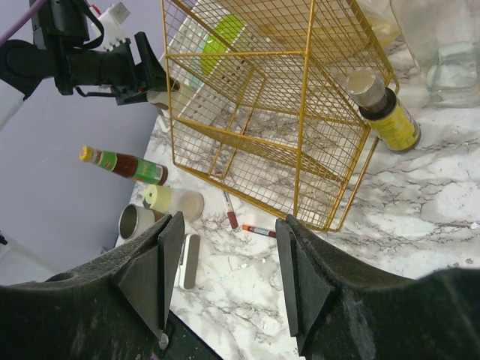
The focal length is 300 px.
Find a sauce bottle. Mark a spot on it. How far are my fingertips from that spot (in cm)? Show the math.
Where the fingertips would meet: at (230, 220), depth ≈ 14.9 cm
Sauce bottle: at (129, 166), depth ≈ 63.9 cm
Forward = object depth - fingertip depth = 63.9 - 14.9 = 49.0 cm
Right of the fingertips ≈ -24.0 cm
Down from the fingertips ≈ -5.3 cm
Distance = √(forward² + right² + down²) = √(49.0² + (-24.0)² + (-5.3)²) = 54.8 cm
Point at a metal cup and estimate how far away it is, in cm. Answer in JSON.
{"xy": [137, 219], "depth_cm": 59.4}
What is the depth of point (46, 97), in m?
0.675
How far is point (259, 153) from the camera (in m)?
0.481
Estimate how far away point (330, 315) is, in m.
0.063
